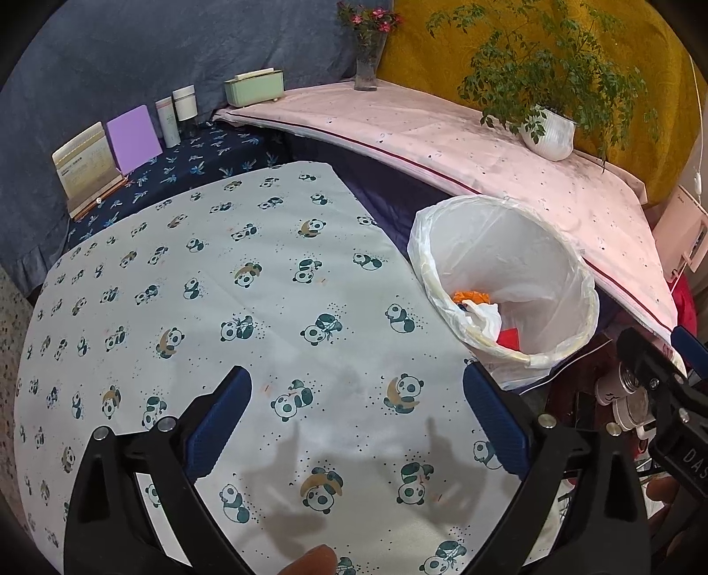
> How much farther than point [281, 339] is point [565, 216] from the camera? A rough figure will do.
10 centimetres behind.
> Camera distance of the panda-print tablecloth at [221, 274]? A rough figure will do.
The depth is 28 centimetres.
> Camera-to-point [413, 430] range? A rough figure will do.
I'd say 18 centimetres.
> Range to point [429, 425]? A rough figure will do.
It's roughly 19 centimetres from the lens.
